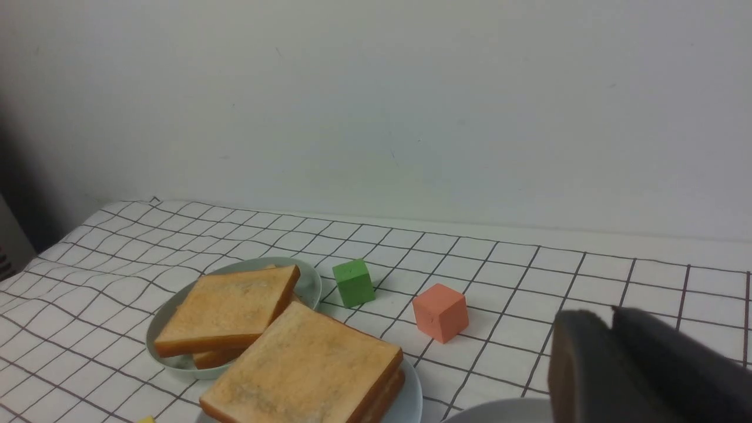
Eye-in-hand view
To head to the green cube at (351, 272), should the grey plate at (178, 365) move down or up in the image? Up.
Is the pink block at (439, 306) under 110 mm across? Yes.
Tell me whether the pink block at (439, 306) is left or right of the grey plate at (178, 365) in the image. Right.
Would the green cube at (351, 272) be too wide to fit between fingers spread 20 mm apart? Yes.
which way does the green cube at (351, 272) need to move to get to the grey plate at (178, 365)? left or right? Left.
